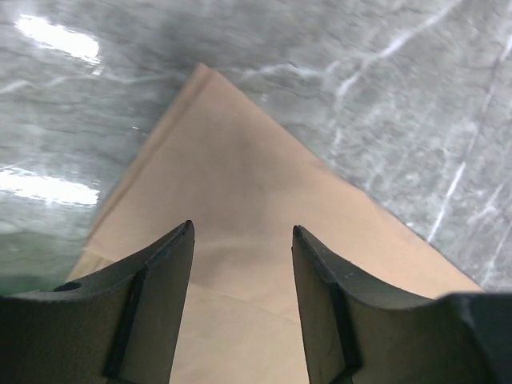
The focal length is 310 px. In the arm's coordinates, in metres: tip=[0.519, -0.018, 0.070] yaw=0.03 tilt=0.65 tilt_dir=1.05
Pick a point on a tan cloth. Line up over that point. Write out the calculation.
Tan cloth: at (218, 166)
Where the gripper would land: (215, 197)
Gap right in the picture: about 0.002 m
Gap up in the picture: about 0.019 m
Picture right, in the arm's axes = (cos(yaw), sin(yaw)) = (cos(0.03), sin(0.03)) = (1.000, 0.030)
Picture up, in the arm's axes = (-sin(yaw), cos(yaw)) = (-0.030, 1.000)
Move = gap right * picture right + gap up * picture up = 0.002 * (1.000, 0.030) + 0.019 * (-0.030, 1.000) = (0.001, 0.019) m
New position = tip + move = (0.519, -0.018) + (0.001, 0.019) = (0.520, 0.001) m
Distance to move = sqrt(0.001^2 + 0.019^2) = 0.019 m
Already lined up (within 0.02 m)? 0.019 < 0.02, so yes
